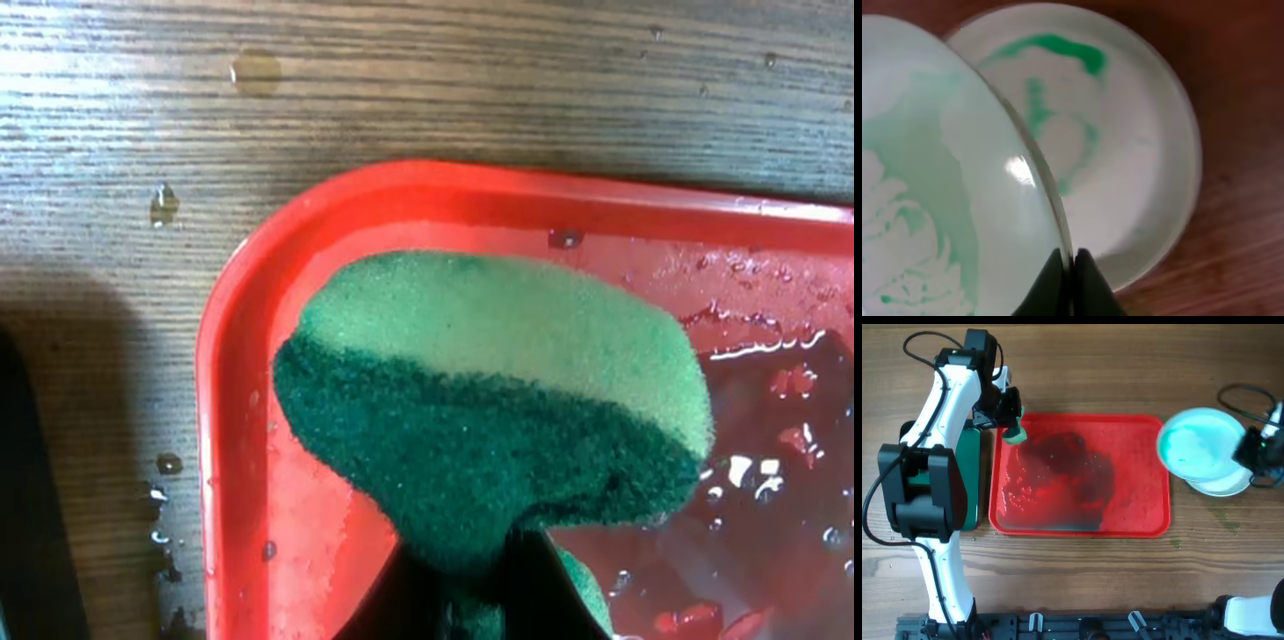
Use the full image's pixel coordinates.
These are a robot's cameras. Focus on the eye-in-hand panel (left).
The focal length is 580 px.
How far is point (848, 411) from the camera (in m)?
0.195
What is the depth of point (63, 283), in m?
0.125
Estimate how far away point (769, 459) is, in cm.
19.4
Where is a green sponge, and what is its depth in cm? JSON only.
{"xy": [495, 400], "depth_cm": 6.8}
